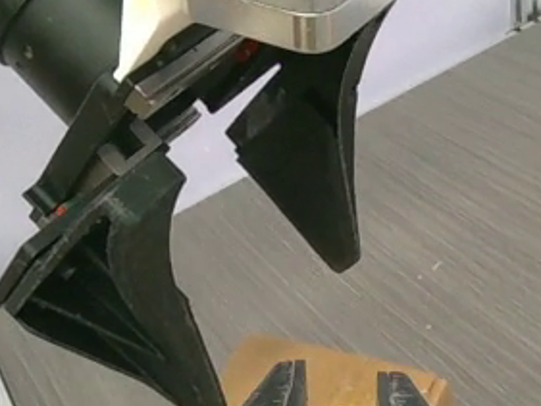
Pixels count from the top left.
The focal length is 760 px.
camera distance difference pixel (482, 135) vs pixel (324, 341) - 0.16 meters.
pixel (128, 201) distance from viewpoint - 0.20 meters.
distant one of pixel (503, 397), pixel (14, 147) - Pixel (14, 147).
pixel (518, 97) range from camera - 0.76 meters.
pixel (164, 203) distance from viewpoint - 0.21 meters.
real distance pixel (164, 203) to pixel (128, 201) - 0.01 meters.
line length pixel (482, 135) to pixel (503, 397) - 0.32 meters.
